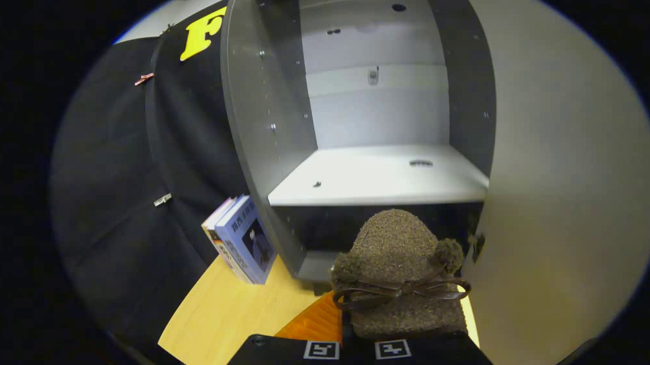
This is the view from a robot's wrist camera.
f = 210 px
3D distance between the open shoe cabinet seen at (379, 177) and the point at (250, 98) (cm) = 25.4
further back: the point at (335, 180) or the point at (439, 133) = point at (439, 133)
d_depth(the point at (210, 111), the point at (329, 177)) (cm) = 34.5
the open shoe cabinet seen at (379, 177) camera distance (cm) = 32.7
